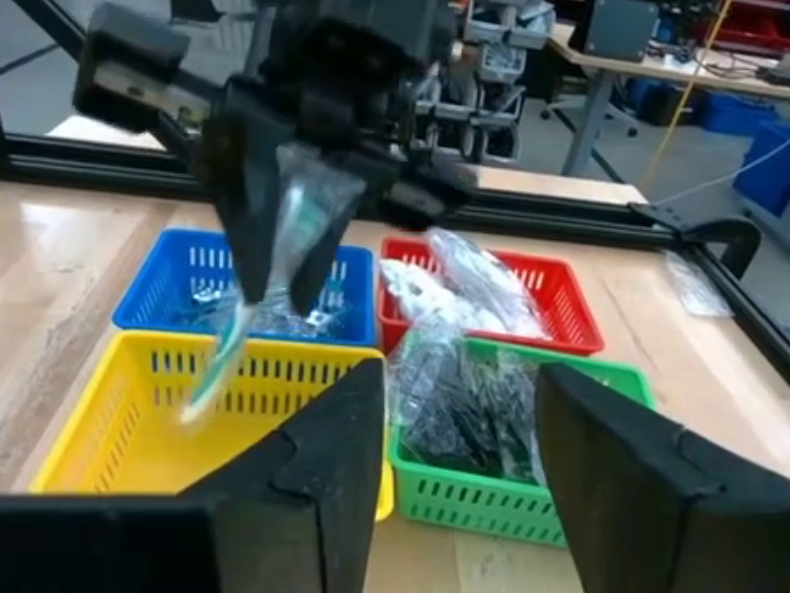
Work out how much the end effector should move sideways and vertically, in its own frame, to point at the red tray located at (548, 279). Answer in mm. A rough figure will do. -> Right 108 millimeters and down 102 millimeters.
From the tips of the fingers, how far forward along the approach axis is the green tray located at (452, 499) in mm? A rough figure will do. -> 132 millimeters.
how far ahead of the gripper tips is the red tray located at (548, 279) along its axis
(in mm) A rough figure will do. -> 335 millimeters.
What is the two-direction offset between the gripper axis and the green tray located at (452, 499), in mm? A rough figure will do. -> Right 15 millimeters and down 145 millimeters.
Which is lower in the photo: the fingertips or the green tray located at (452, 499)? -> The green tray located at (452, 499).
